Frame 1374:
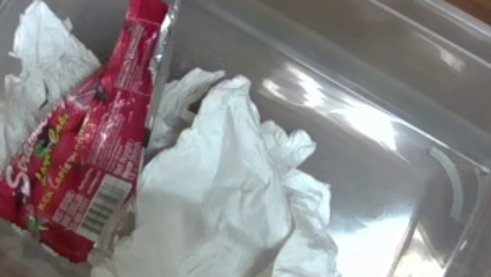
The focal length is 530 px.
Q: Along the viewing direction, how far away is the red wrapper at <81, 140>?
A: 10.2 inches
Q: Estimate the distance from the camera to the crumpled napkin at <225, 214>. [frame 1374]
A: 10.5 inches
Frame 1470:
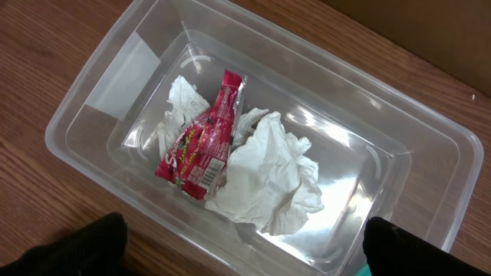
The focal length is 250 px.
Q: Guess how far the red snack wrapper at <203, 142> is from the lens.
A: 10.5 inches
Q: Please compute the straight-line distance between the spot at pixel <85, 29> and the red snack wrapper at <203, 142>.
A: 9.0 inches
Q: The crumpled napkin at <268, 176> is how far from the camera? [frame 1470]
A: 10.4 inches
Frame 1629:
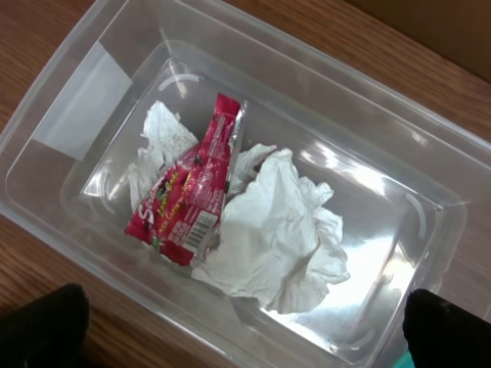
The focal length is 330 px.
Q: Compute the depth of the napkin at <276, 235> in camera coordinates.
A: 10.4 inches
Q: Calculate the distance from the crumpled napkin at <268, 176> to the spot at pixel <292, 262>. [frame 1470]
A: 4.1 inches
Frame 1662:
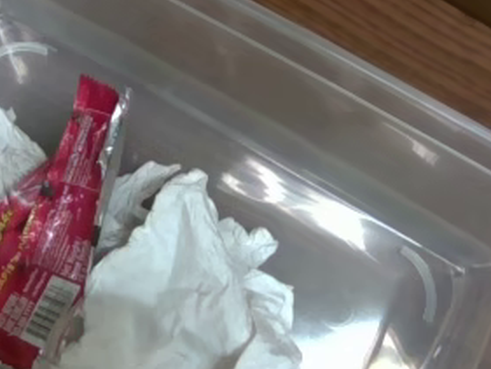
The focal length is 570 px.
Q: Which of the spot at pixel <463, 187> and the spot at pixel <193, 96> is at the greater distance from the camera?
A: the spot at pixel <193, 96>
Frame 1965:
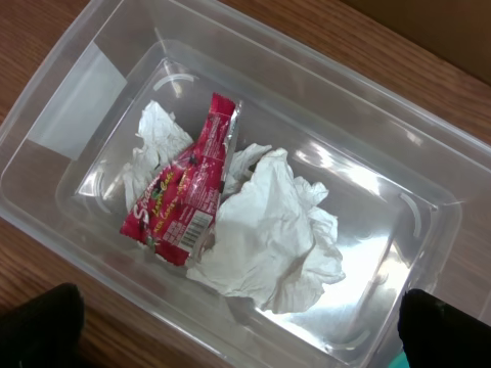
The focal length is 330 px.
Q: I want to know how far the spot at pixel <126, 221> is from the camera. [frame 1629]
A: 11.5 inches
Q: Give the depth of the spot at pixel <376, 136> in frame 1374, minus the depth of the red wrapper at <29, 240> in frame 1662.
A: 2.5 inches
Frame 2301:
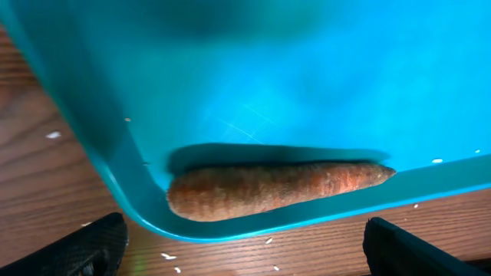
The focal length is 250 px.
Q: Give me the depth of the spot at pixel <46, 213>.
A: 5.7 inches
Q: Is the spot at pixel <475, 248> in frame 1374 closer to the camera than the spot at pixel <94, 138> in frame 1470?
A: nope
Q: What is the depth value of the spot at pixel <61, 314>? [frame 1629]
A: 3.2 inches
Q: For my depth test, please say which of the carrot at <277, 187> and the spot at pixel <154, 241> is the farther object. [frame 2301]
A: the spot at pixel <154, 241>
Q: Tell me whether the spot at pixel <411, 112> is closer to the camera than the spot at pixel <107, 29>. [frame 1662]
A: yep
